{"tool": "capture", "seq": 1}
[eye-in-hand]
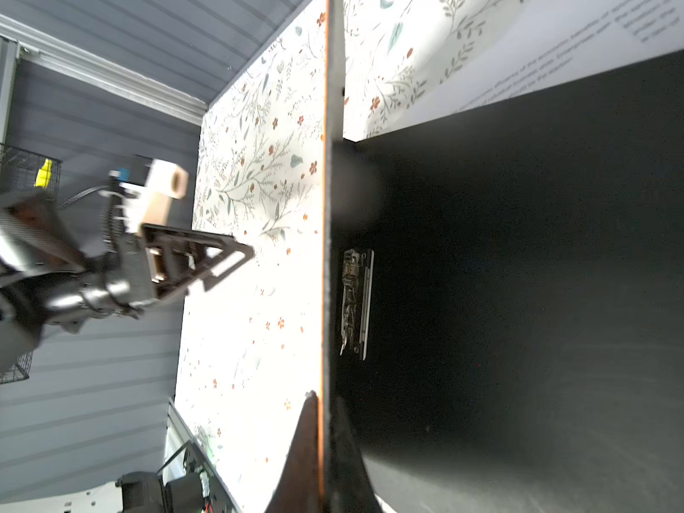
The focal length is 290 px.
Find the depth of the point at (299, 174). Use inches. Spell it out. fifteen inches
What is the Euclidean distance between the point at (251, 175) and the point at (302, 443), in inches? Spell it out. nineteen inches
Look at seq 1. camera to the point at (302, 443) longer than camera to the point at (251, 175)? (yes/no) no
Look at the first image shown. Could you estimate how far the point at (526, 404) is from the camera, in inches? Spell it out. seven inches
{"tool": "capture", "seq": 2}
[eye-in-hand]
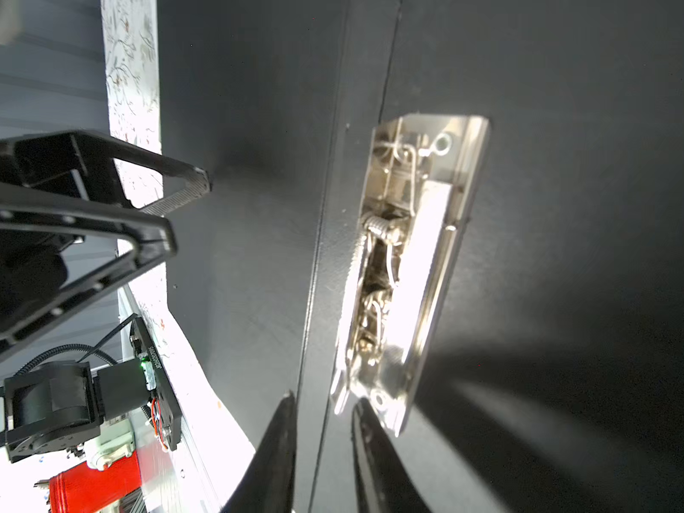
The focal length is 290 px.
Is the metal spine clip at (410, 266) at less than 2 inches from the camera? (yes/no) no
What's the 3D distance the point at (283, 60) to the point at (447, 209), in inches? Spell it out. four inches
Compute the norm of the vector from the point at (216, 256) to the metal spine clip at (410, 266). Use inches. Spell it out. six inches
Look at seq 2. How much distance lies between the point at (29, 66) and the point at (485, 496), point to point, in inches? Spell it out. twenty-seven inches
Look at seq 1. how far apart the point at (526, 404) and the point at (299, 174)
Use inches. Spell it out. thirteen inches
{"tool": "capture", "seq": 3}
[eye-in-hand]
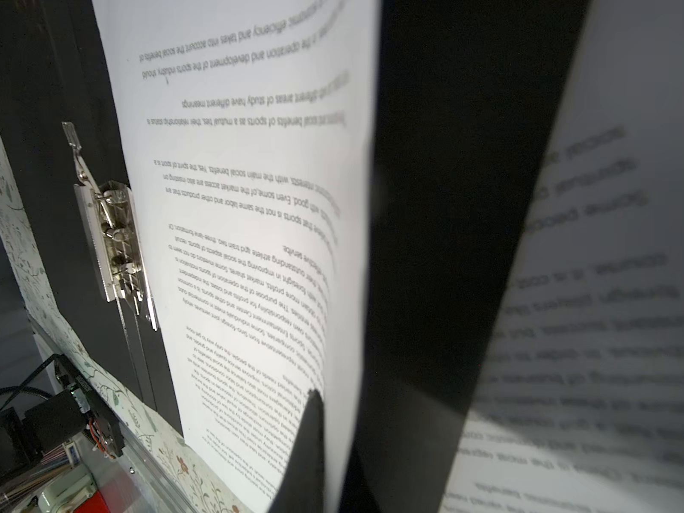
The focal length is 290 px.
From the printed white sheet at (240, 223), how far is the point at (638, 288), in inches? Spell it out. five inches
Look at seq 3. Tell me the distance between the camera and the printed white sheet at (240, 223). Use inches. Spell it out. five inches
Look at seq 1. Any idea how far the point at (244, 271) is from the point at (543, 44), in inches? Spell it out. eighteen inches
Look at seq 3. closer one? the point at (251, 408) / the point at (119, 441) the point at (251, 408)
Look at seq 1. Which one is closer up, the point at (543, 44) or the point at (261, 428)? the point at (543, 44)
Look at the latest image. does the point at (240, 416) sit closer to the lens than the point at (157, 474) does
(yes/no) yes
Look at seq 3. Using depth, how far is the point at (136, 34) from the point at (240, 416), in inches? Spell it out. eight inches
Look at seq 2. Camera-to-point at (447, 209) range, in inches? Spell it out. three inches
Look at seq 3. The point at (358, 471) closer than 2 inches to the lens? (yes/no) no
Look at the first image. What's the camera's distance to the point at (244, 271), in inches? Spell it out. nineteen inches
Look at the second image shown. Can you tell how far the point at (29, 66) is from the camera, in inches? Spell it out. sixteen inches
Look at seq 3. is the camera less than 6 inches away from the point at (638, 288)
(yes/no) yes
